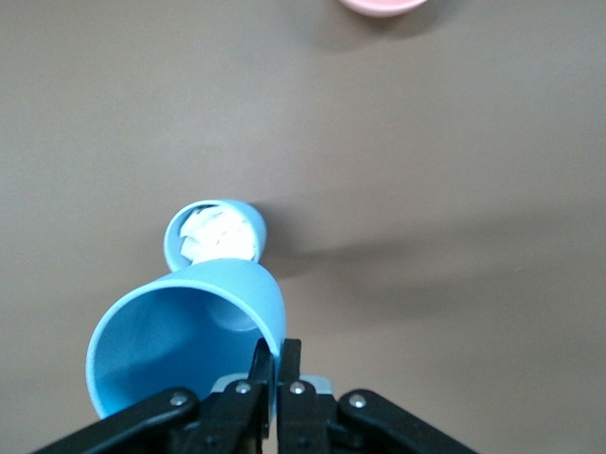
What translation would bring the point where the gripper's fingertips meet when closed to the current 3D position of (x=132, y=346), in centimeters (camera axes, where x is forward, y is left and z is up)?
(0.6, 7.0, 0.5)

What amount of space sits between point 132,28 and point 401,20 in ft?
0.91

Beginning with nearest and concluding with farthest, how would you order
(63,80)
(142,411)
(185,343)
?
(142,411)
(185,343)
(63,80)

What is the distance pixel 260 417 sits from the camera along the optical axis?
0.12 meters

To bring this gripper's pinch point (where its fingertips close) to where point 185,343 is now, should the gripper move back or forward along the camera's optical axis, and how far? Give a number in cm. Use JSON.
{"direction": "forward", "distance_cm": 4.9}

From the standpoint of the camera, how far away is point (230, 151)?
0.39m

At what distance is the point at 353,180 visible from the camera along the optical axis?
39.0 centimetres

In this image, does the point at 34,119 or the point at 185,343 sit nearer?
the point at 185,343

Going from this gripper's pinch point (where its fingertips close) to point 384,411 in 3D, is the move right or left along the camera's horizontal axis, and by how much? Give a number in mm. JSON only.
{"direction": "right", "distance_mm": 33}

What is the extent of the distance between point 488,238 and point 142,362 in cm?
35.4

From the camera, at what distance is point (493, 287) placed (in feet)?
1.31

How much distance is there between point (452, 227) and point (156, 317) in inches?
12.34

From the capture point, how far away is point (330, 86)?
1.235 feet

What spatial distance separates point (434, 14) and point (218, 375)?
0.38 metres

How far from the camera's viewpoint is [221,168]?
0.40m

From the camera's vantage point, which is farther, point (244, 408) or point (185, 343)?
point (185, 343)

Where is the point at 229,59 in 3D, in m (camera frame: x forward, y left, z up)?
(0.378, 0.079, 0.176)

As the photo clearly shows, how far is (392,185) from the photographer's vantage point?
389 millimetres

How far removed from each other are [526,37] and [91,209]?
0.49 meters

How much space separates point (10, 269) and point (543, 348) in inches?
24.49

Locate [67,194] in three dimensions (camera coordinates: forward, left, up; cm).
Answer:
(41.0, 26.8, 3.9)

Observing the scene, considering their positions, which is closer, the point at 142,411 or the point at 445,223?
the point at 142,411

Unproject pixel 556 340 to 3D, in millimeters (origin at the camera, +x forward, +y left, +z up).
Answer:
(405, -280, -126)

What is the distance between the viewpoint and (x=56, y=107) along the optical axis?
15.57 inches

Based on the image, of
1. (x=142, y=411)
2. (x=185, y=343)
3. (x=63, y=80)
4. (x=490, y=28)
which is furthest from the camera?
(x=63, y=80)

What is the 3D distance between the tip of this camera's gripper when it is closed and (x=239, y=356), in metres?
0.08

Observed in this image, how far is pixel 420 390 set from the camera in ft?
1.39
